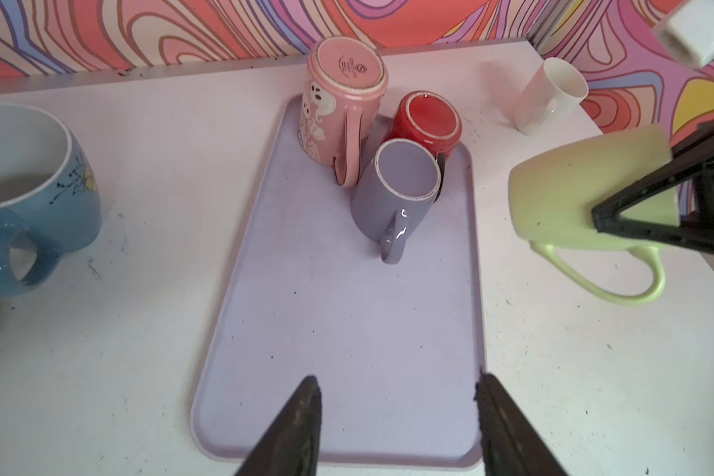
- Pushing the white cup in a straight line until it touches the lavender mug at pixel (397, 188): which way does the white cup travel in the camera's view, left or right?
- left
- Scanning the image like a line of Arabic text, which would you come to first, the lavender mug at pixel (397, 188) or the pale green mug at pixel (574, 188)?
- the pale green mug
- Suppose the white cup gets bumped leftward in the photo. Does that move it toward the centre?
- yes
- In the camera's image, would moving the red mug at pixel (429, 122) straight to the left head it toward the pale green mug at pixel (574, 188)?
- no
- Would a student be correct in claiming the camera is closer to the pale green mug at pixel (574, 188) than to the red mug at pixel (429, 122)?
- yes
